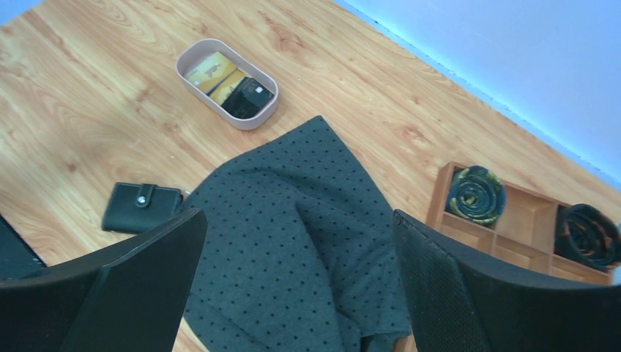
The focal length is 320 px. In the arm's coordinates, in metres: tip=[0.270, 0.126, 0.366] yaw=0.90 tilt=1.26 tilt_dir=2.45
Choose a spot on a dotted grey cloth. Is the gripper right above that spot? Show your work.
Dotted grey cloth: at (296, 287)
Spot straight below the gripper: (288, 273)
Offset right in the picture ≈ 0.011 m
Offset up in the picture ≈ -0.018 m
Picture right, in the arm's axes = (cos(yaw), sin(yaw)) = (cos(0.90), sin(0.90)) = (0.622, 0.783)
Picture up, in the arm's axes = (-sin(yaw), cos(yaw)) = (-0.783, 0.622)
Move = offset right × picture right + offset up × picture up = 0.011 × (0.622, 0.783) + (-0.018) × (-0.783, 0.622) = (0.021, -0.003) m
New position = tip + move = (0.270, 0.126) + (0.021, -0.003) = (0.291, 0.123) m
Distance to move = √(0.021² + (-0.003)²) = 0.021 m
Lined up (within 0.02 m)? 0.021 ≥ 0.02, so no
